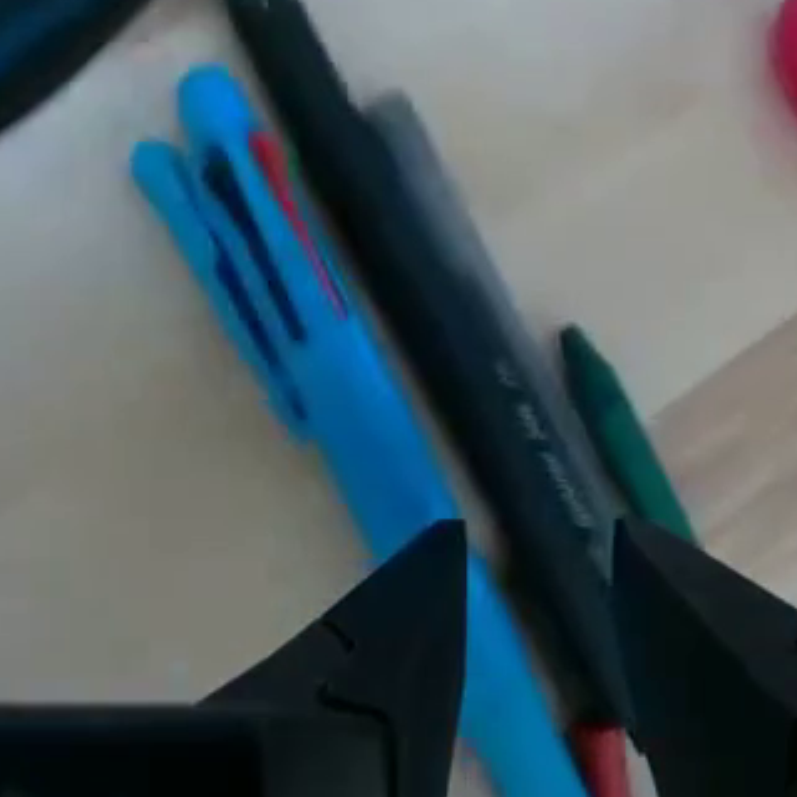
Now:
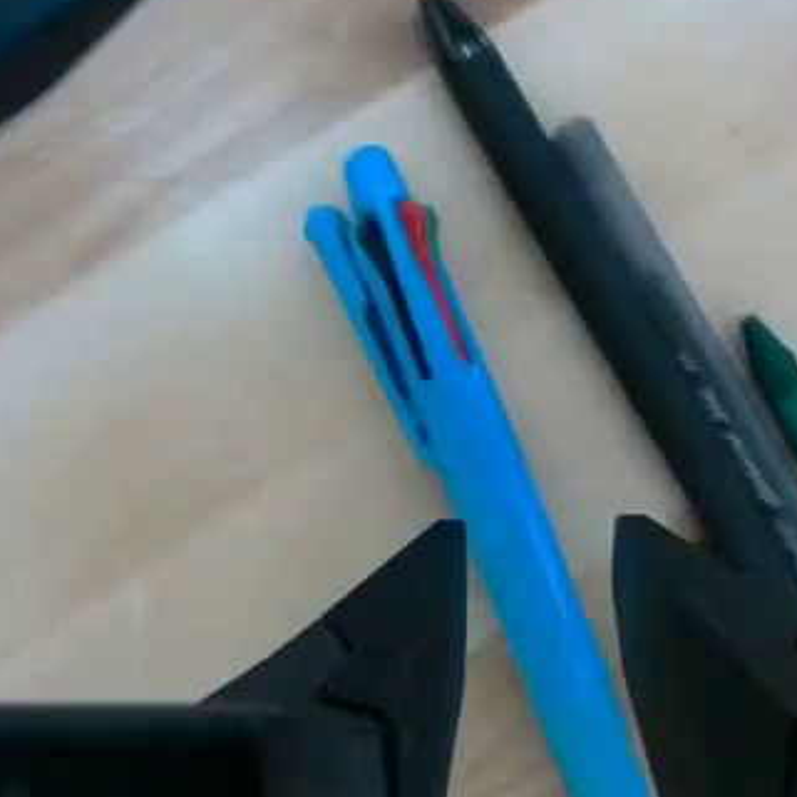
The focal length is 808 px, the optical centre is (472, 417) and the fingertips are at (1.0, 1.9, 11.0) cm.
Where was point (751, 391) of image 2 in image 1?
[568, 405]
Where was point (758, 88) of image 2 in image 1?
[582, 86]
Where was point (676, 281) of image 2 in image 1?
[494, 284]
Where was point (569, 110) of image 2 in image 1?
[382, 84]
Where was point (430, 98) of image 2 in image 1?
[221, 46]
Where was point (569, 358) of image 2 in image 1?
[380, 360]
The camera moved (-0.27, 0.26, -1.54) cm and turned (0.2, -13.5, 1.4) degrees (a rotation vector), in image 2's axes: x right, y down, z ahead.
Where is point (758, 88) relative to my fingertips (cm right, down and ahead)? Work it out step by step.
In image 1: (582, 86)
Lens distortion: small, but there's too little parallax to triangulate reliably
Depth by eye ≈ 14.1 cm
Right of the camera = (x - centre x) × depth / focal length = (758 - 472) × 14.1 / 808 = 5.0 cm
Down from the camera = (y - centre y) × depth / focal length = (88 - 417) × 14.1 / 808 = -5.7 cm
From the fingertips = (right, down, depth) - fingertips = (5.0, -5.7, 14.1) - (1.0, 1.9, 11.0) = (4.0, -7.6, 3.1) cm
If I closed now, would that point be between the fingertips? no
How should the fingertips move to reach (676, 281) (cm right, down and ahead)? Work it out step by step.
In image 1: (494, 284)
Lens distortion: small, but there's too little parallax to triangulate reliably
Depth by eye ≈ 13.9 cm
Right of the camera = (x - centre x) × depth / focal length = (676 - 472) × 13.9 / 808 = 3.5 cm
Down from the camera = (y - centre y) × depth / focal length = (281 - 417) × 13.9 / 808 = -2.3 cm
From the fingertips = (right, down, depth) - fingertips = (3.5, -2.3, 13.9) - (1.0, 1.9, 11.0) = (2.5, -4.2, 2.9) cm
If I closed now, would that point be between the fingertips? no
